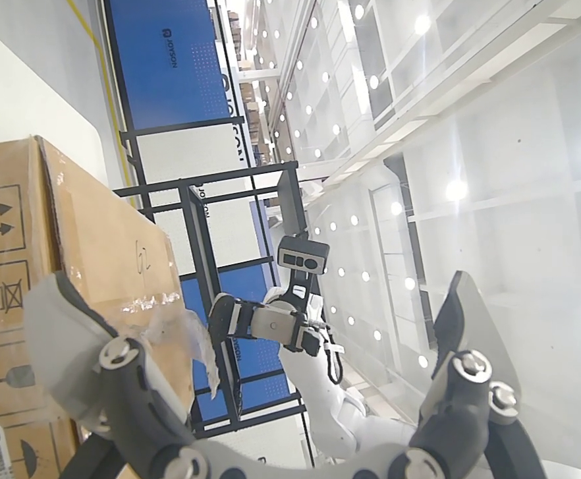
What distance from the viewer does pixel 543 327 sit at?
3796mm

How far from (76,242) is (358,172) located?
20.022 feet

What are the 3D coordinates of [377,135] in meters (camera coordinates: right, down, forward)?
(1.344, -1.600, 4.904)

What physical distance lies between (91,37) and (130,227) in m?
3.293

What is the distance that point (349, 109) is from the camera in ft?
17.202

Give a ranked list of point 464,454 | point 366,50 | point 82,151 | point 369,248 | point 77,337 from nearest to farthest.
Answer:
point 464,454 → point 77,337 → point 82,151 → point 366,50 → point 369,248

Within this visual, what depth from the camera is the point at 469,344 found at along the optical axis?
0.285 feet

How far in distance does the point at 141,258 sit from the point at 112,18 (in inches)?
145.71

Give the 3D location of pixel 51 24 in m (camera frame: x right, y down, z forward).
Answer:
(-1.501, -1.353, 1.982)

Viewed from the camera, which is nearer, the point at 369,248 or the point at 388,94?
the point at 388,94

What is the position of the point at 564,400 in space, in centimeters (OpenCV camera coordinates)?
(353.3, 206.4, 362.8)

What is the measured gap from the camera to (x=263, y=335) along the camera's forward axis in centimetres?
39.1

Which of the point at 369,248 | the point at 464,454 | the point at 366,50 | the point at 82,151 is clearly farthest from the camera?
the point at 369,248

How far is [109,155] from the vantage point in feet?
8.674

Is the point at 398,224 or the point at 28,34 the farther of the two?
the point at 398,224

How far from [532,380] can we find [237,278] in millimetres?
4118

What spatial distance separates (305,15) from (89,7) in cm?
307.2

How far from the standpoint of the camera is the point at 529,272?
3.886 m

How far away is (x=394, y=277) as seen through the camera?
5.597 m

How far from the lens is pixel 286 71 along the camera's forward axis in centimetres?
524.8

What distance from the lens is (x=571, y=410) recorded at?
356.8cm

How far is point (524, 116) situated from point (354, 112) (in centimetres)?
239.3
